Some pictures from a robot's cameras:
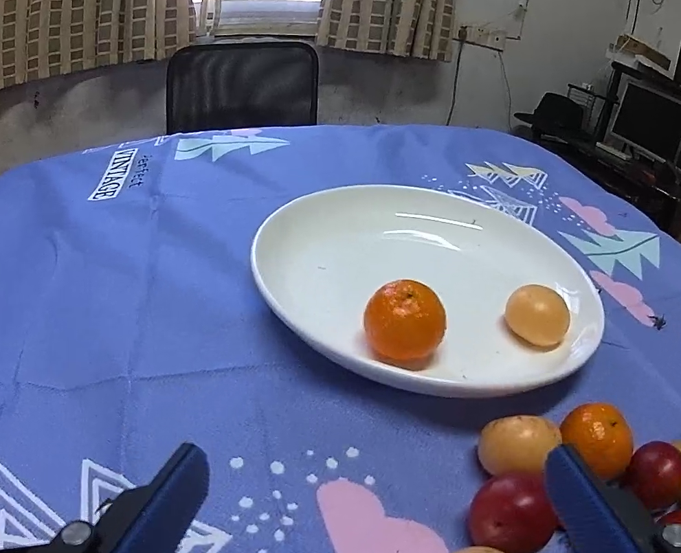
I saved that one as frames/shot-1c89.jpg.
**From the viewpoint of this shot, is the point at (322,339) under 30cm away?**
yep

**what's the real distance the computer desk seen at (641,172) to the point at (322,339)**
142.6cm

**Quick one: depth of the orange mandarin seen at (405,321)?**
22.0cm

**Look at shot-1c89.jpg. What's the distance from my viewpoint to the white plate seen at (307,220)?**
34.5cm

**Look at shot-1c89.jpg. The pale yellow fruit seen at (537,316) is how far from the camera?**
24.9cm

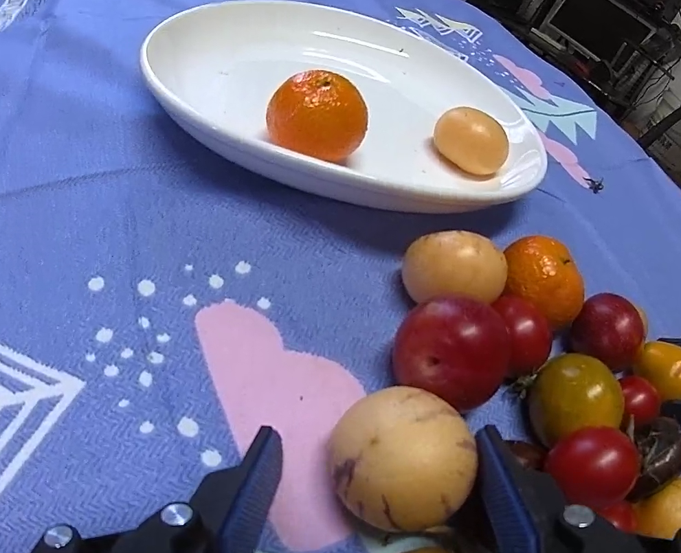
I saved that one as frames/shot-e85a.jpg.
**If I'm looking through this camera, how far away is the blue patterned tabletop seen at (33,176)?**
15.4cm

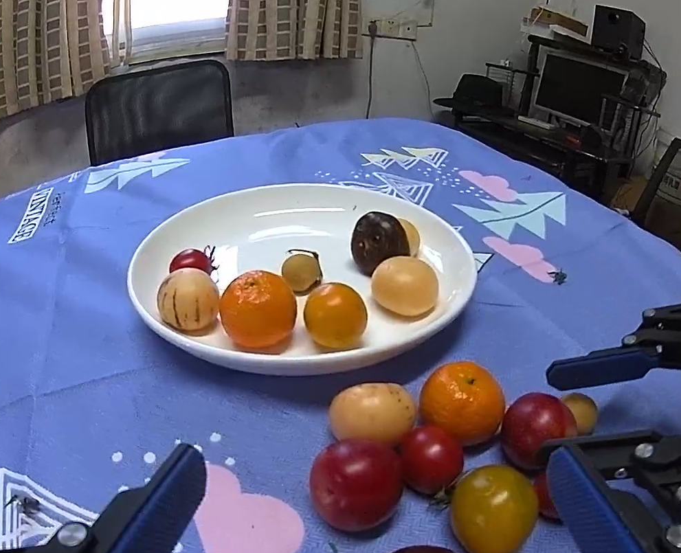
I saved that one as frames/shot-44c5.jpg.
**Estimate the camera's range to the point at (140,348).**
25.5cm

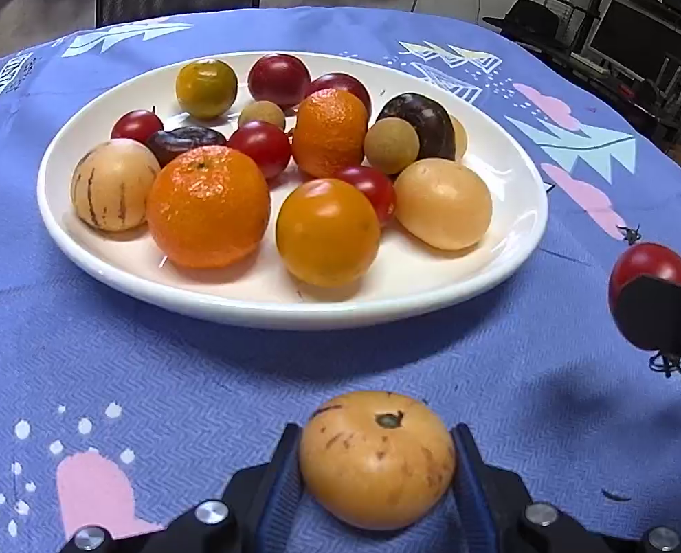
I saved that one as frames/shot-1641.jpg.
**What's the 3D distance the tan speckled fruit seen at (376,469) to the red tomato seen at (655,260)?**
9.5cm

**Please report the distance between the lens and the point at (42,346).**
13.1cm

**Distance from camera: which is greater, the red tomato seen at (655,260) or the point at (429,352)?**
the point at (429,352)

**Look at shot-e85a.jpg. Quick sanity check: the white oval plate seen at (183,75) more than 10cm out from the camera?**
yep

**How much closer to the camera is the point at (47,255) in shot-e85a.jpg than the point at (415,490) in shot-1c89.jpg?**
4.3cm

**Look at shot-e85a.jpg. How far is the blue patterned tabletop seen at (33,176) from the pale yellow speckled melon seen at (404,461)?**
19.4cm

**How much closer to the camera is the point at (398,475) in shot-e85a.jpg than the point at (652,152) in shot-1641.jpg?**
24.9cm

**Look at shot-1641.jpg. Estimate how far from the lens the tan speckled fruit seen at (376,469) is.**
8.9cm

